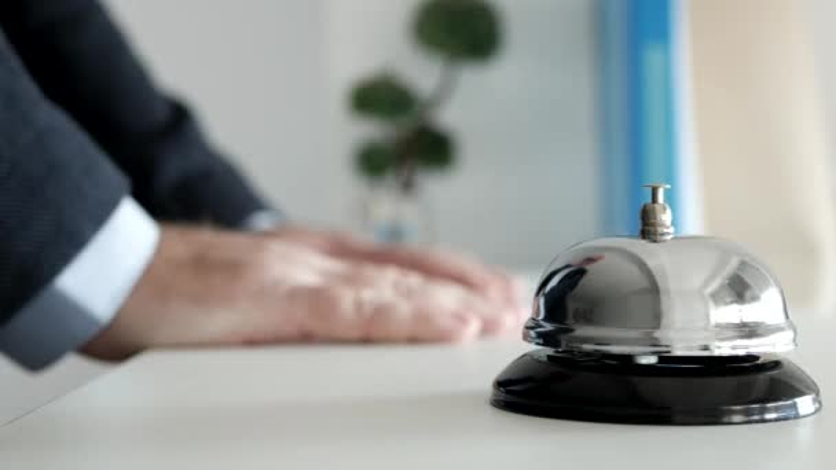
- How long is the black bell base please?
A. 17.9 centimeters B. 8.5 centimeters
- B
- How long is the silver bell dome please?
A. 10.8 centimeters B. 6.6 centimeters
- B
